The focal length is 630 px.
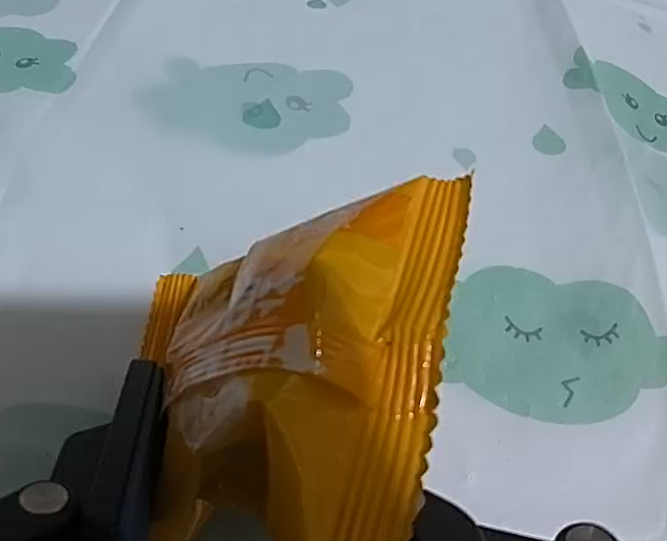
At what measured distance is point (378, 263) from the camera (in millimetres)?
87

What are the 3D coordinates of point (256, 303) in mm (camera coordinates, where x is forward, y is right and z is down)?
(91, -11, 5)

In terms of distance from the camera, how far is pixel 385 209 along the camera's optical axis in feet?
0.303

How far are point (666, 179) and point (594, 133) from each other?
30mm

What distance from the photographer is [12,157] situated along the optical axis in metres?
0.161

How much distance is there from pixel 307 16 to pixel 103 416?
163mm

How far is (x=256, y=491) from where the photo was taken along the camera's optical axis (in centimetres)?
8.2

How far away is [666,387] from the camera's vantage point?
0.146m

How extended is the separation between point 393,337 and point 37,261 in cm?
10.2

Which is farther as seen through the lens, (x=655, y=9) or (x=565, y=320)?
(x=655, y=9)

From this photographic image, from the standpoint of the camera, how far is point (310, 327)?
8.3 cm

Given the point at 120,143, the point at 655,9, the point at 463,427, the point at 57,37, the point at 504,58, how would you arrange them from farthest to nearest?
the point at 655,9 > the point at 504,58 > the point at 57,37 > the point at 120,143 > the point at 463,427

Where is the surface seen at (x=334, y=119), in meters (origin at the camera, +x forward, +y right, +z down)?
(0.187, 0.001, -0.045)

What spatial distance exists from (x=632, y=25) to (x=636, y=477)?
0.699ft

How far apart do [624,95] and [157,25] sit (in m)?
0.179

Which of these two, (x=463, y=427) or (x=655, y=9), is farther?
(x=655, y=9)

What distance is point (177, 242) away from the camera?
152 mm

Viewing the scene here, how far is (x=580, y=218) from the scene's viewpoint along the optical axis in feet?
0.576

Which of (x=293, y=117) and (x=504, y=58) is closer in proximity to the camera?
(x=293, y=117)

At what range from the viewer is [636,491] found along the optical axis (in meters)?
0.129

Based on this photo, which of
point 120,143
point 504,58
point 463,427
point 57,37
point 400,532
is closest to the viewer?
point 400,532

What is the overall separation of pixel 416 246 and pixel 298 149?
0.096 m

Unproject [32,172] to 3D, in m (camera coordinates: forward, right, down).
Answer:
(0.159, -0.084, -0.027)
